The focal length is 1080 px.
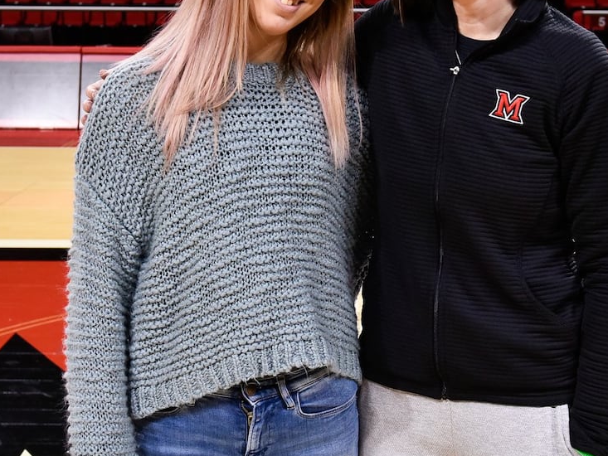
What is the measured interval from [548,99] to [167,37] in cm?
55

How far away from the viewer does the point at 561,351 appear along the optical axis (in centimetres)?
160

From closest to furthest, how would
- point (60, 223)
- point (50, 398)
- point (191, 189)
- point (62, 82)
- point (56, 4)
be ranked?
1. point (191, 189)
2. point (50, 398)
3. point (60, 223)
4. point (62, 82)
5. point (56, 4)

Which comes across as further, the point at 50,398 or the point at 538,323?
the point at 50,398

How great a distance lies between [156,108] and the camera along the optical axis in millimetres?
1491

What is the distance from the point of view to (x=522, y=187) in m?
1.56

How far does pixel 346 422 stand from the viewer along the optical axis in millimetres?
1617

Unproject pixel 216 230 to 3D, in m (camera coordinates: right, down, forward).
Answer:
(-0.12, 0.00, 1.51)

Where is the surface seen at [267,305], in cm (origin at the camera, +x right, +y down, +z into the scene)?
(-5, 11, 152)

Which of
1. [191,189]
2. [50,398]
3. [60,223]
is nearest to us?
[191,189]

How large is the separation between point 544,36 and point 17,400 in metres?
2.77

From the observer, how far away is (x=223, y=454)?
1.54m

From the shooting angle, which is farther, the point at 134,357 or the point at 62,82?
the point at 62,82

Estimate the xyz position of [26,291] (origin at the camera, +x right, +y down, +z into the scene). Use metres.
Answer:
(-1.29, 0.30, 5.09)

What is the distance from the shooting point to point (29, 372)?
4.09 meters

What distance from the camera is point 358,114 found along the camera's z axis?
1.65m

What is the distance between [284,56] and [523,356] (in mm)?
570

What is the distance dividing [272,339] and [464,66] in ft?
1.63

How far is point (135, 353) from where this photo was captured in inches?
60.6

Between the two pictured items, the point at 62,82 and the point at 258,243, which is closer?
the point at 258,243

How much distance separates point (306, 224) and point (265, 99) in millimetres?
187

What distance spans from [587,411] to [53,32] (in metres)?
11.6

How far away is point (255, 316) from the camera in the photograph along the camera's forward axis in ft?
4.96
